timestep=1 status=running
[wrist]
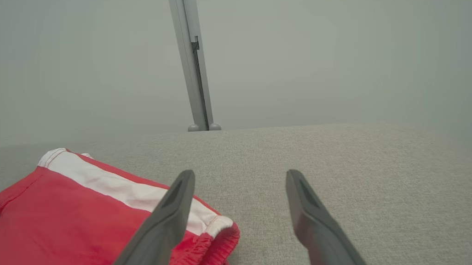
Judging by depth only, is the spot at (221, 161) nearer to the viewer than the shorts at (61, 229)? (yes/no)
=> No
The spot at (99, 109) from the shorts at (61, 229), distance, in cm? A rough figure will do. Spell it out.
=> Sixty-three centimetres
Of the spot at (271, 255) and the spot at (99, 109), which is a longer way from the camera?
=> The spot at (99, 109)
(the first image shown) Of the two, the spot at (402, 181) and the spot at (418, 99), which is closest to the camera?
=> The spot at (402, 181)
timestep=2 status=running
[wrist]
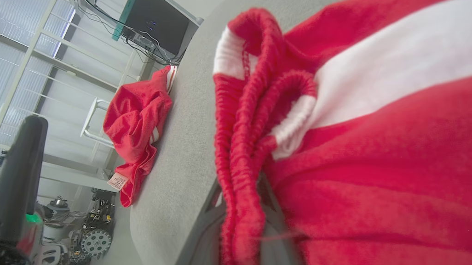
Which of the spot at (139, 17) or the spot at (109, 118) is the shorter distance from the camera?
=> The spot at (109, 118)
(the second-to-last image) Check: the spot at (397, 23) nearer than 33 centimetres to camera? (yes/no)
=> No
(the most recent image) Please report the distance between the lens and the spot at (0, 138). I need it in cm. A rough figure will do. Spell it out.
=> Two hundred thirty-one centimetres
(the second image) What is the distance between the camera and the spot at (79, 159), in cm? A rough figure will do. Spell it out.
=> Two hundred sixty-nine centimetres
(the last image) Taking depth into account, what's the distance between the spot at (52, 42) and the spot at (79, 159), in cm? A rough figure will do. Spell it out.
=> One hundred thirty-two centimetres
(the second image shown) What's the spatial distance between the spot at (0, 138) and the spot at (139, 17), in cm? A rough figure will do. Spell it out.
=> One hundred ninety-nine centimetres
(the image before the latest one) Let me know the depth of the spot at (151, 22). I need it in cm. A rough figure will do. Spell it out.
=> Sixty-four centimetres
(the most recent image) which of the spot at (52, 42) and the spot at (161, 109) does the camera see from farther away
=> The spot at (52, 42)
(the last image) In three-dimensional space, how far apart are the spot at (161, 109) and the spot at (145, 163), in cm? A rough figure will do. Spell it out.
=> Nine centimetres
